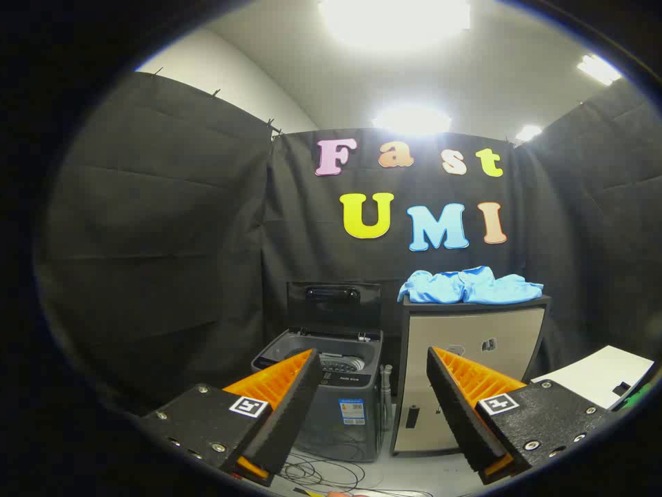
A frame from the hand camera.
- Find the distance between the spot at pixel 249,223 and the camera.
- ~1173 millimeters
- Check whether the distance from the camera to the spot at pixel 560,336 is below 400 millimeters.
- No
- Which is more close to camera, the washing machine at 337,393 or the spot at pixel 294,322?
- The washing machine at 337,393
- Is the distance from the camera to the spot at pixel 329,180 smaller than the distance from the camera to the spot at pixel 216,346?
- No
